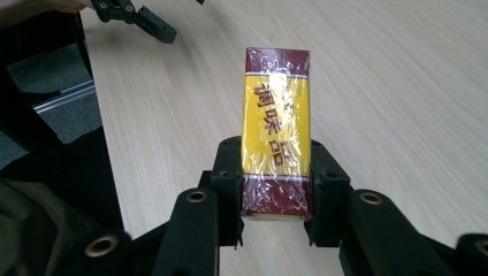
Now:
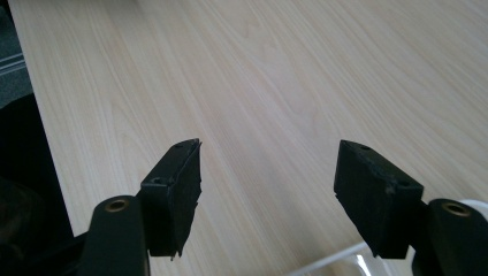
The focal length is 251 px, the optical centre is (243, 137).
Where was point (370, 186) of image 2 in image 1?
on the gripper
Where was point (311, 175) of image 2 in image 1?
hidden
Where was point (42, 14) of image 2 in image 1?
[114, 63]
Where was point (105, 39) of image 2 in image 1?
[166, 85]
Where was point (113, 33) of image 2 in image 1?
[173, 80]
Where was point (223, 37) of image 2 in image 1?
hidden
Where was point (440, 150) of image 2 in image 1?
out of view
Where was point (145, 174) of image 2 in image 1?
hidden
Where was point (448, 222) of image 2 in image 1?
on the gripper
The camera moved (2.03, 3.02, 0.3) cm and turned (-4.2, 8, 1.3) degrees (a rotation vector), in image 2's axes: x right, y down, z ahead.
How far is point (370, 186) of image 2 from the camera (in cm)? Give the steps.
In image 1: it moves with the camera, so can't triangulate
Estimated depth ≈ 7.8 cm
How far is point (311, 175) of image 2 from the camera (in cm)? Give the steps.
In image 1: hidden, so can't triangulate
Estimated depth ≈ 23.3 cm
